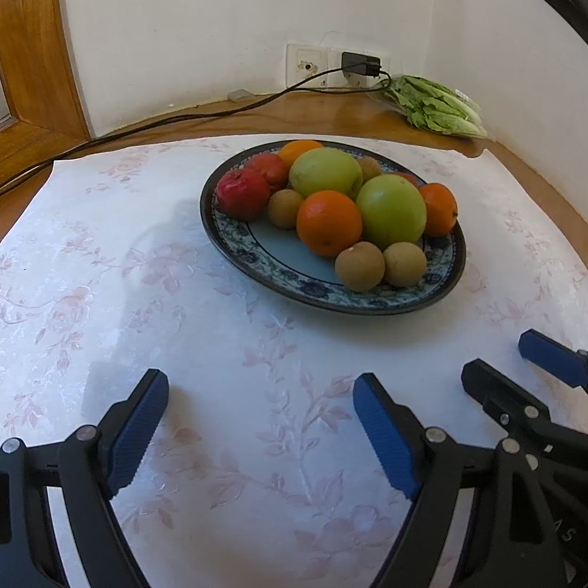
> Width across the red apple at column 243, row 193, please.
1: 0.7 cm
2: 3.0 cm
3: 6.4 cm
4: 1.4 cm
2: 3.0 cm
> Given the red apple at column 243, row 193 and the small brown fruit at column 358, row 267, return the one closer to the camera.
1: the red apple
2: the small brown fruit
2: the small brown fruit
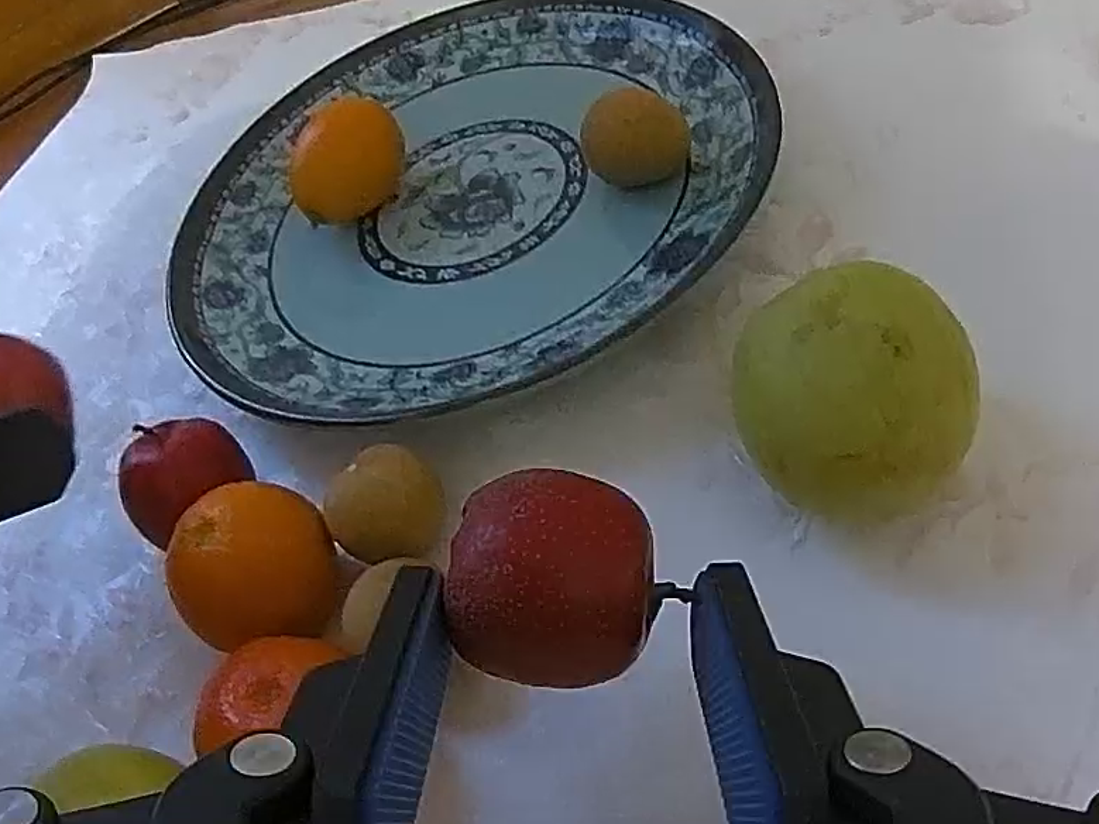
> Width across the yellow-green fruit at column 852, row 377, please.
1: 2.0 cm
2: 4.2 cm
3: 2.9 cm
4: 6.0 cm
2: 4.2 cm
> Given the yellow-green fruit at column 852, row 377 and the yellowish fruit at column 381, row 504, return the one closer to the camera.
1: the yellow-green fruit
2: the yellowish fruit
1: the yellow-green fruit
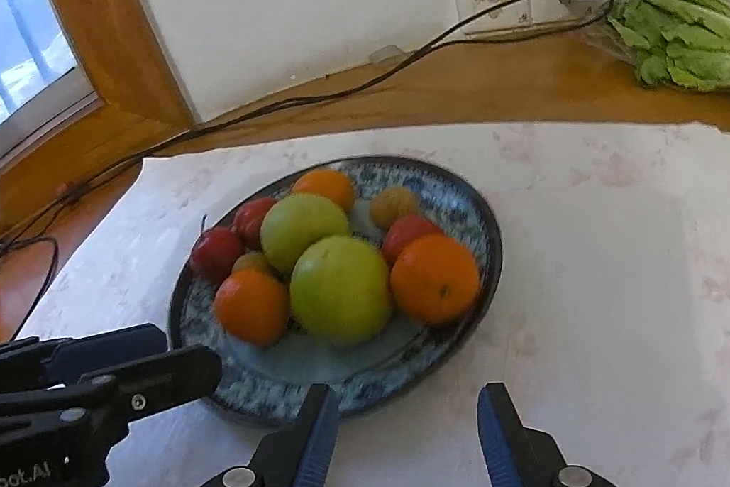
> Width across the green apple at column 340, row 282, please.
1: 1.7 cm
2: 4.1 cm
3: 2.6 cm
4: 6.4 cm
2: 4.1 cm
